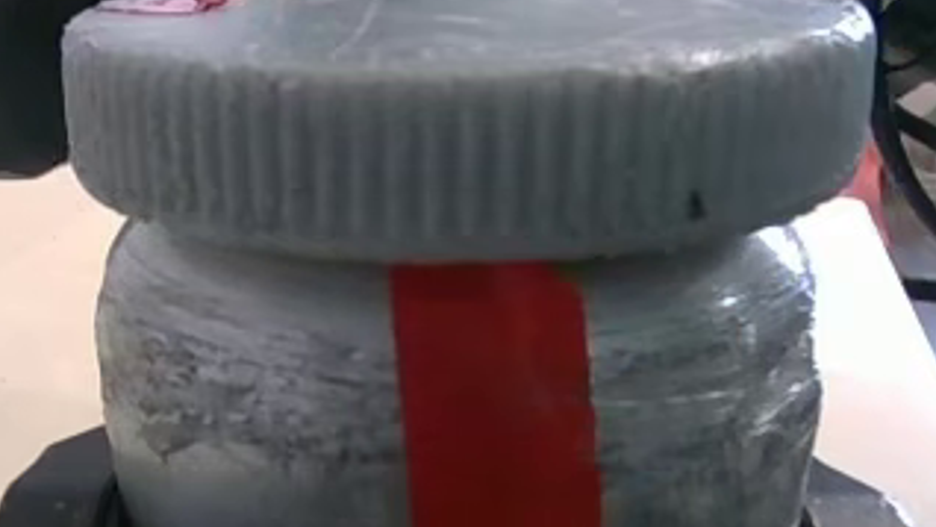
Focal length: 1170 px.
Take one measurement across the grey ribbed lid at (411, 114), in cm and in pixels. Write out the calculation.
Actual span ≈ 4.5 cm
Endpoints: (66, 114), (866, 114)
Span in pixels = 866 - 66 = 800 px
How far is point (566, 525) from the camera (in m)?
0.062
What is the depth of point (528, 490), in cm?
6.1
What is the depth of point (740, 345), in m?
0.063
